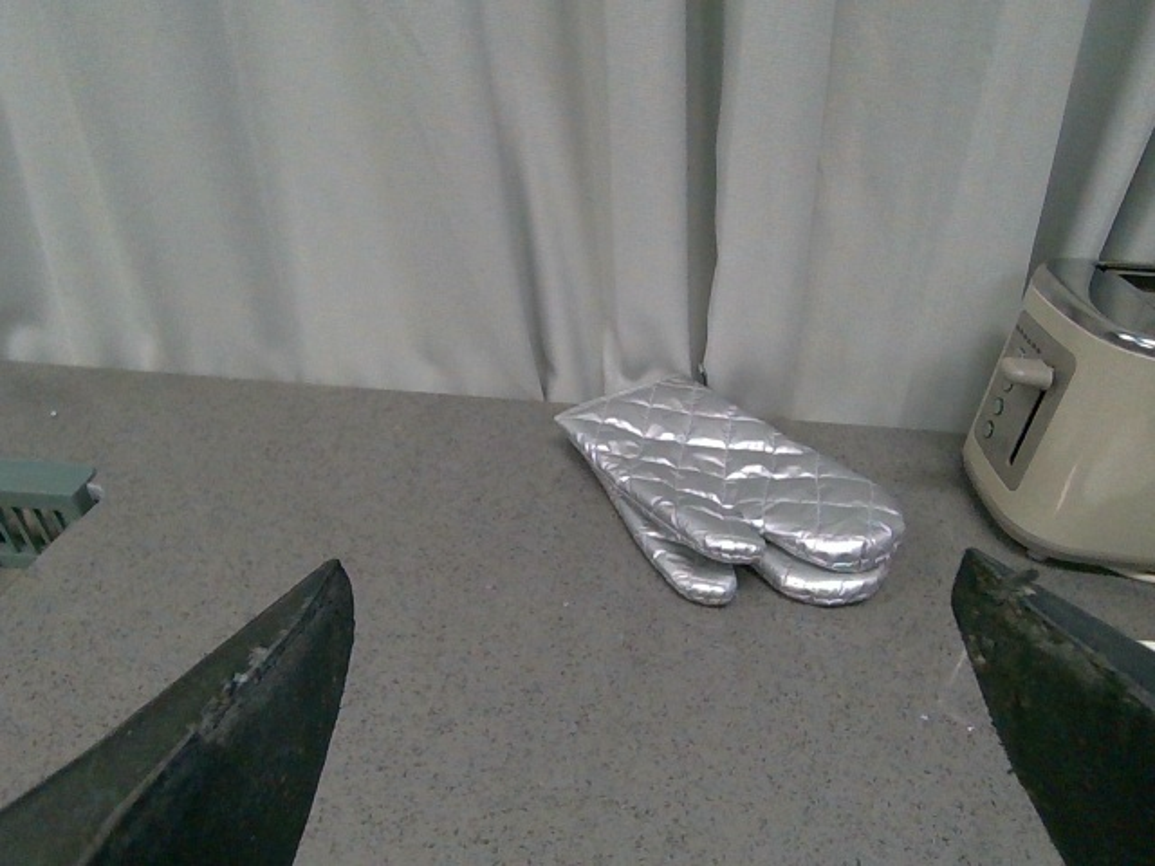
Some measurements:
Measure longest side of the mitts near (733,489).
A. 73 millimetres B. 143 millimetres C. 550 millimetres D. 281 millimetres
D. 281 millimetres
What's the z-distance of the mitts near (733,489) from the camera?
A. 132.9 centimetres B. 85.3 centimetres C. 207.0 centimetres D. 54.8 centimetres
D. 54.8 centimetres
